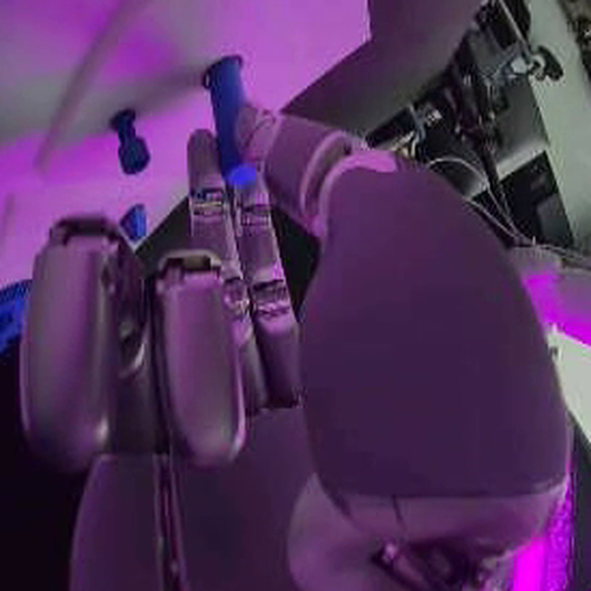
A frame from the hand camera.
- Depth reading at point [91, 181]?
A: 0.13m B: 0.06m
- A: 0.13m
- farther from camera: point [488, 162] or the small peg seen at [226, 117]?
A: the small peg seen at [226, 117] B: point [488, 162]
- B: point [488, 162]
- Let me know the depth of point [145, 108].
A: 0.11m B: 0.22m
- A: 0.11m
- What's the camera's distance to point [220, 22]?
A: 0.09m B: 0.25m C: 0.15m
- A: 0.09m
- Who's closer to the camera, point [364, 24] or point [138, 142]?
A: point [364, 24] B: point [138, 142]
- B: point [138, 142]
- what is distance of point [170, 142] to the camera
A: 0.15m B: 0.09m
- A: 0.15m
